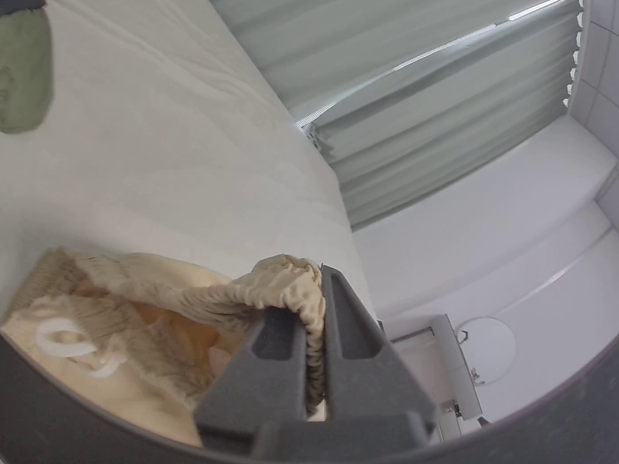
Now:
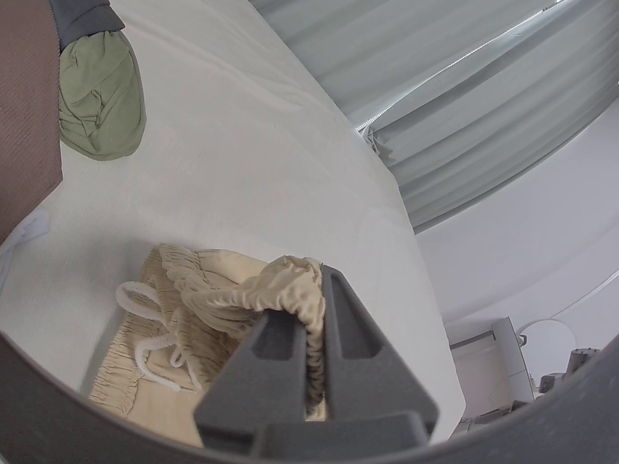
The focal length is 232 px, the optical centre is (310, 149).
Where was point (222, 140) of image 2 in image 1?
[131, 122]
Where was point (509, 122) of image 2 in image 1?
[450, 128]
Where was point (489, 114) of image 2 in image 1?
[431, 118]
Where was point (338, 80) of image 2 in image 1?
[282, 73]
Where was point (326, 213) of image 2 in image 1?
[243, 203]
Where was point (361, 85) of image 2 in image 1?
[305, 80]
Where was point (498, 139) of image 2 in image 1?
[439, 143]
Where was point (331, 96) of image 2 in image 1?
[275, 88]
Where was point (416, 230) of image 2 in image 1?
[354, 228]
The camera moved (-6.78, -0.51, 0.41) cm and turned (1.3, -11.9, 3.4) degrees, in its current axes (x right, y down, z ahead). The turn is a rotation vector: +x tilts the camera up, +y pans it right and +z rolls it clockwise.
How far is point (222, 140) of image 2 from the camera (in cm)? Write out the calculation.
In image 1: (131, 122)
Lens distortion: too large to triangulate
Depth by eye ≈ 33.2 cm
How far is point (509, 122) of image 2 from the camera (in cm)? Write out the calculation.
In image 1: (450, 128)
Lens distortion: too large to triangulate
Depth by eye ≈ 135.2 cm
